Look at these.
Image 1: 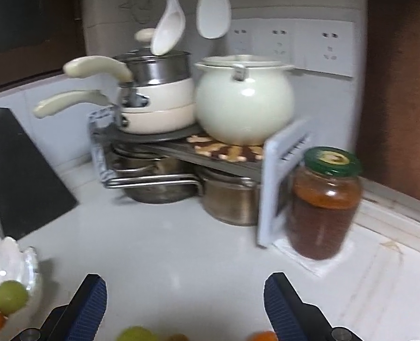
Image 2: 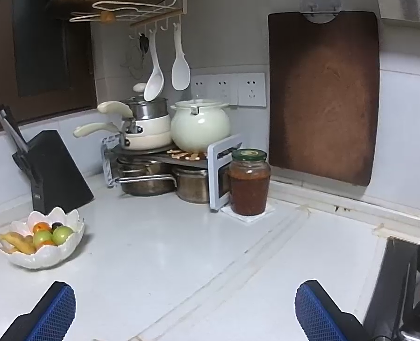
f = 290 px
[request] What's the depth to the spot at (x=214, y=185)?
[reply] 665mm
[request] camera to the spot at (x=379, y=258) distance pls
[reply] 480mm
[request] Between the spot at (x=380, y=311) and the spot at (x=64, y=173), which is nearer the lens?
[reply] the spot at (x=380, y=311)
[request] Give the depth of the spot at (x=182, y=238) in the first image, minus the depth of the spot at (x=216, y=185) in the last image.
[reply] -225mm
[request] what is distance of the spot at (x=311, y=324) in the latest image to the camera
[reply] 91mm
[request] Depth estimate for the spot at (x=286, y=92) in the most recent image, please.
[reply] 658mm
